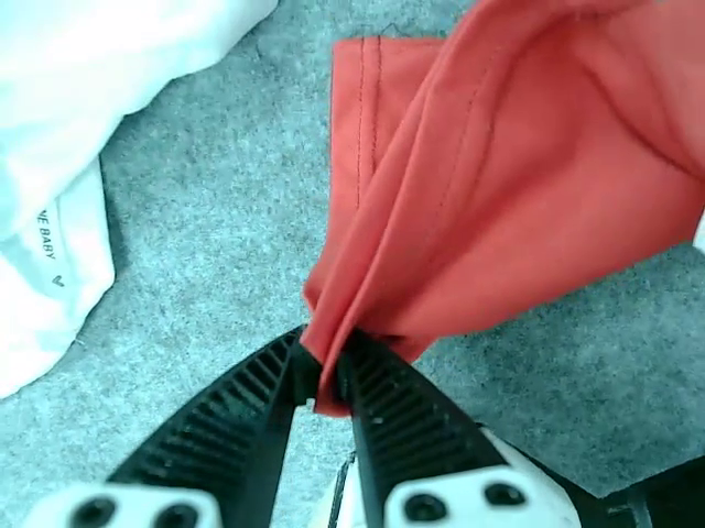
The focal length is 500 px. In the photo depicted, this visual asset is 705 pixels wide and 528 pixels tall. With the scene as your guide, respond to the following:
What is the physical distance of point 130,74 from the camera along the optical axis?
6.81 inches

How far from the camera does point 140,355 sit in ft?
0.759

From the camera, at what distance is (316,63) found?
19.5cm

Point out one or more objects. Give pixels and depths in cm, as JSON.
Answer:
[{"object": "red cloth shirt", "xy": [495, 187], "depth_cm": 14.0}, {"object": "grey cover", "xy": [198, 241], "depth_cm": 21.6}, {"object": "white cotton shirt", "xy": [88, 131], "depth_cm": 18.2}]

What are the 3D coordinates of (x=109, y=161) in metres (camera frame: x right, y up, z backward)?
(-0.097, 0.041, -0.213)

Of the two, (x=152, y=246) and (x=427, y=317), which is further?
(x=152, y=246)

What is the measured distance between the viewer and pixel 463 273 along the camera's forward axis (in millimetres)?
145

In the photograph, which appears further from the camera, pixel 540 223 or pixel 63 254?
pixel 63 254

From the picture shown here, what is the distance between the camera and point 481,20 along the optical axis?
0.125m

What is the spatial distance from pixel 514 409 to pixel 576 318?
4.6 cm

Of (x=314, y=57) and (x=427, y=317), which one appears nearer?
(x=427, y=317)

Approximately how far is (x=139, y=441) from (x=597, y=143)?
0.754 feet

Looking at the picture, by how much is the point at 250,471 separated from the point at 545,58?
0.127 m

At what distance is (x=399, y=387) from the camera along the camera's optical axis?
4.10 inches

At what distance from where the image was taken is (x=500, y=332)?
206mm

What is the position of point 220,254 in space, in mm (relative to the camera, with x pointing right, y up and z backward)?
(-51, 1, -216)

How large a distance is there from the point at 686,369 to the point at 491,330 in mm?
77

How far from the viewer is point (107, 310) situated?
22.8 centimetres
